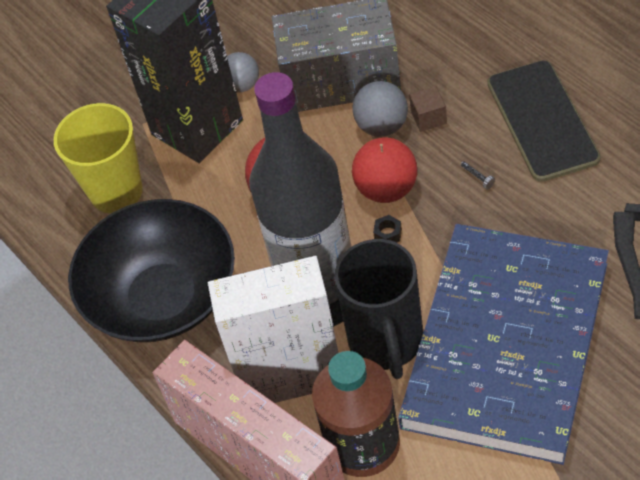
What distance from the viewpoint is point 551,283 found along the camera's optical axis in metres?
1.22

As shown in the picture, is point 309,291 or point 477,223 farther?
point 477,223

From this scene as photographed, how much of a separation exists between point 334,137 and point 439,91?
0.12 meters

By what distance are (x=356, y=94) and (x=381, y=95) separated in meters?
0.07

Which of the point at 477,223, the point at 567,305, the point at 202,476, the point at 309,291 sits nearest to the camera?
the point at 309,291

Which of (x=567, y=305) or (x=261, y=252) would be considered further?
(x=261, y=252)

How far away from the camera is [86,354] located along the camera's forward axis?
214.3 cm

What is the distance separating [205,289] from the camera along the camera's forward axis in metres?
1.28

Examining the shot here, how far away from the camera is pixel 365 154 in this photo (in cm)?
129.3

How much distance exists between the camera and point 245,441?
3.571 feet

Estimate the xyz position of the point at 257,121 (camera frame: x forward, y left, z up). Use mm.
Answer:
(1409, 66, 126)

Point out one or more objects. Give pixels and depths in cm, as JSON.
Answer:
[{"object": "box", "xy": [178, 71], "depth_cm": 127.8}, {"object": "bottle", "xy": [297, 189], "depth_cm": 108.8}]

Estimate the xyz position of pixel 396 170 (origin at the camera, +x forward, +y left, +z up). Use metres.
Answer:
(1.282, -0.074, 0.067)

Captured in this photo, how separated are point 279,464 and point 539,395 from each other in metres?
0.24

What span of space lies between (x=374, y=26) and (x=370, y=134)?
0.11m

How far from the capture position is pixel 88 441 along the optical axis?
80.75 inches

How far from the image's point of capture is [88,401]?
6.864ft

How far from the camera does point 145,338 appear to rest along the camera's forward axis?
1212 mm
